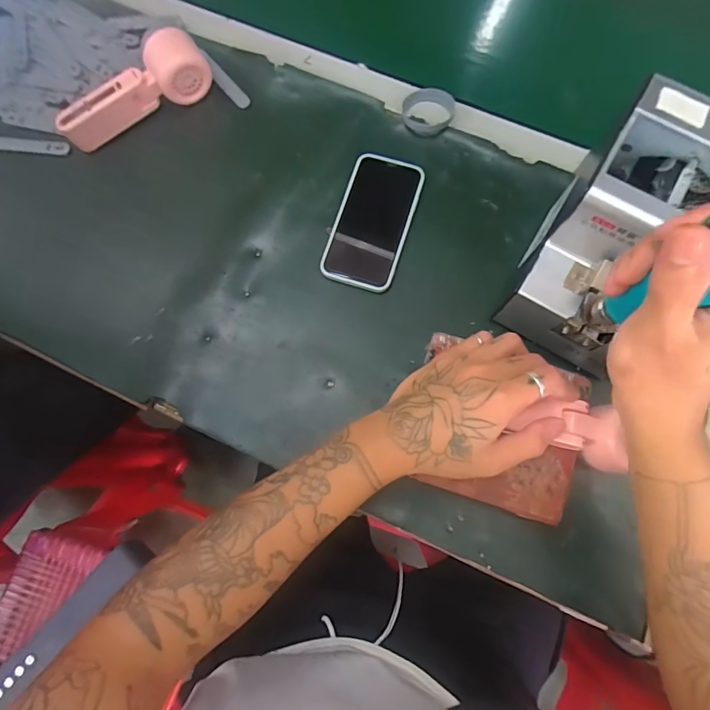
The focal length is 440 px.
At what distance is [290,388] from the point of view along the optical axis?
0.430 metres

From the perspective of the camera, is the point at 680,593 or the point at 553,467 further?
the point at 553,467

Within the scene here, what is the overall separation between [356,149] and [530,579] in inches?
17.81

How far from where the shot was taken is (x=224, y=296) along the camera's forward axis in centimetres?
44.2

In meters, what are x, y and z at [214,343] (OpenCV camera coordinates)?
(-0.139, -0.011, 0.436)

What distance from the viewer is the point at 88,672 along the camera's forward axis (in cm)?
27.2

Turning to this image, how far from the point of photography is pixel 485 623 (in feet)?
1.775

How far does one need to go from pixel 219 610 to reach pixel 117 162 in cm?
47.2

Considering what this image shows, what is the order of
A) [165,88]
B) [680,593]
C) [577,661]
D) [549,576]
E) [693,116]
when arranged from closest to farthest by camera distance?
[680,593] → [693,116] → [549,576] → [165,88] → [577,661]

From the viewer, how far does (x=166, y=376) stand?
1.394 ft

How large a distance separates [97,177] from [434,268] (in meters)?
0.396

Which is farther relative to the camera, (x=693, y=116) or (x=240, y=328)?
(x=240, y=328)

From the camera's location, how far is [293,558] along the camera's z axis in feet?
1.077

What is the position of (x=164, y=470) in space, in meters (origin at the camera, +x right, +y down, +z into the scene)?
(-0.449, 0.272, 1.035)

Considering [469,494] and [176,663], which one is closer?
[176,663]

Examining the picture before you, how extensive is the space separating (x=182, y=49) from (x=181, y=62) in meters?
0.012

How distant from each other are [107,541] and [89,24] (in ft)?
2.176

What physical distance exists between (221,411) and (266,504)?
121 millimetres

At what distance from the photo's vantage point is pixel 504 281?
451 mm

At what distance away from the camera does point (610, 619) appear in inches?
14.90

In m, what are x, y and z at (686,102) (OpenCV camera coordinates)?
(0.243, -0.185, 0.322)

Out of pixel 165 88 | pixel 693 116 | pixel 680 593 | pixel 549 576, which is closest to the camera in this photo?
pixel 680 593

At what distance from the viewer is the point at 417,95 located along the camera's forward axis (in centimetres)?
48.1
